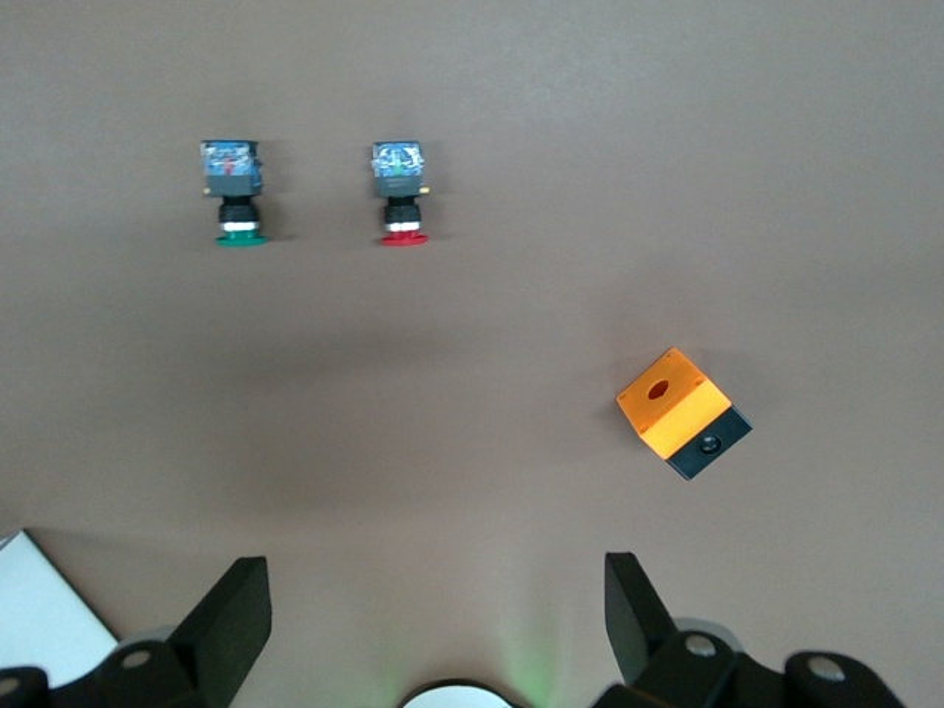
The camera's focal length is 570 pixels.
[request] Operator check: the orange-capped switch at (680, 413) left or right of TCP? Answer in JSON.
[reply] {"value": "right"}
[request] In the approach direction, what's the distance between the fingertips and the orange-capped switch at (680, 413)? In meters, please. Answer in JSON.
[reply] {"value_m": 0.293}
